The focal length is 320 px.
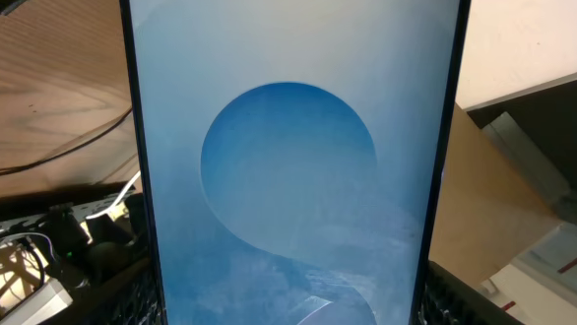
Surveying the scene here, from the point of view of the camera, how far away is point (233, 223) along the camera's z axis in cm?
8.5

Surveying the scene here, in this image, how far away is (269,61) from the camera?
0.07 meters

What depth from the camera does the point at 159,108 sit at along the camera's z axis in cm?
7.6

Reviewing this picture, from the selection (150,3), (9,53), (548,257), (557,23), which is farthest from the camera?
(548,257)

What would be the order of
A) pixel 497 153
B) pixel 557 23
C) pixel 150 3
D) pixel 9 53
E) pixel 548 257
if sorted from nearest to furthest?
1. pixel 150 3
2. pixel 9 53
3. pixel 557 23
4. pixel 497 153
5. pixel 548 257

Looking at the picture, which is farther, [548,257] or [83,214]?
[548,257]

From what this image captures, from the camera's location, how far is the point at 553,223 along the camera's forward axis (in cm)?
84.5

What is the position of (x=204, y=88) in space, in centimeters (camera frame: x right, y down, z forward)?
(-2.0, -1.8, 7.6)

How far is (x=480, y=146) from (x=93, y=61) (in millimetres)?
923

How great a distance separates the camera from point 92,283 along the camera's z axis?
44.9cm

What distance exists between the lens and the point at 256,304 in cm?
9.0

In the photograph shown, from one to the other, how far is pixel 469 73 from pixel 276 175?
2.688 feet

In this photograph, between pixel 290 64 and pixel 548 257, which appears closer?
pixel 290 64

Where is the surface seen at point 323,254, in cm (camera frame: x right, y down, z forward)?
(1.0, 2.5, 8.7)

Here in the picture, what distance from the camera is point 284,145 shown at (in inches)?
3.14

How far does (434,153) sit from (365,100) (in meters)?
0.02

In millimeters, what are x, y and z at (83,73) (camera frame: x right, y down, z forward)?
(-210, -91, 327)

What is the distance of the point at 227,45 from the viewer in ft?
0.24

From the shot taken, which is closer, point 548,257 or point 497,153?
point 497,153

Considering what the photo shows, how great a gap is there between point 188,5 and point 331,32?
32 millimetres

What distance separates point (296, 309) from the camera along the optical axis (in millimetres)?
91

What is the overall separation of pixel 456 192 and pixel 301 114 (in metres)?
0.94

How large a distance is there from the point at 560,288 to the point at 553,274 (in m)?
0.45
